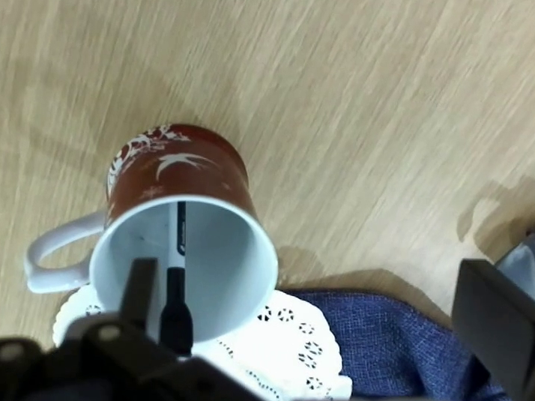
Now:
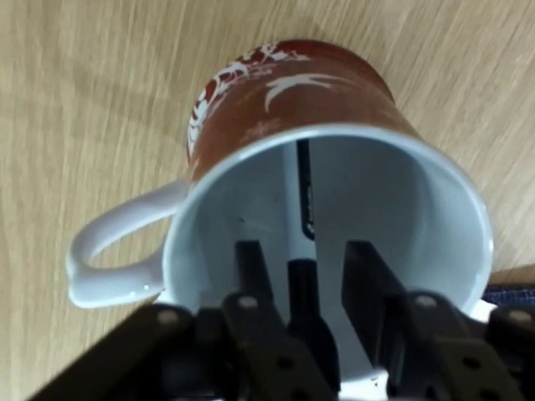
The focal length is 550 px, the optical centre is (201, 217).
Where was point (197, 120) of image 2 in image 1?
[114, 170]
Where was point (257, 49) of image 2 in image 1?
[157, 128]
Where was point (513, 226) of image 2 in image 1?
[322, 250]
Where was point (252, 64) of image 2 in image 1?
[153, 139]
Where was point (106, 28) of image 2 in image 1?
[56, 106]
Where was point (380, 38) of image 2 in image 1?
[236, 127]
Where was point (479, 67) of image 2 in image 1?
[297, 149]
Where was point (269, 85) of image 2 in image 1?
[161, 159]
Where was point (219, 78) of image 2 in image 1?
[131, 144]
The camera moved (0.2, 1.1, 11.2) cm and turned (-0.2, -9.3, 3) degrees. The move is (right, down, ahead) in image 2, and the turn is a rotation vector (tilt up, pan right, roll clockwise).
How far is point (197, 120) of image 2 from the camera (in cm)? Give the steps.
In image 1: (114, 170)
Lens distortion: small
Corrected for the turn = (114, 170) rotated by (0.2, 9.3, -3) degrees = (202, 171)
Disparity in y = 171 - 120 = 51 px
Pixels from centre = 171 - 217 = -46 px
Depth = (focal length * move down - pixels from centre * move ahead) / disparity = (550 * 1.1 - (-46) * 11.2) / 51 = (605 - (-515.2)) / 51 = 1120.2 / 51 = 22.0 cm
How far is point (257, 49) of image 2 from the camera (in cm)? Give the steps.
In image 1: (157, 128)
Lens distortion: small
Corrected for the turn = (157, 128) rotated by (0.2, 9.3, -3) degrees = (242, 126)
Disparity in y = 126 - 49 = 77 px
Pixels from centre = 126 - 217 = -91 px
Depth = (focal length * move down - pixels from centre * move ahead) / disparity = (550 * 1.1 - (-91) * 11.2) / 77 = (605 - (-1019.2)) / 77 = 1624.2 / 77 = 21.1 cm
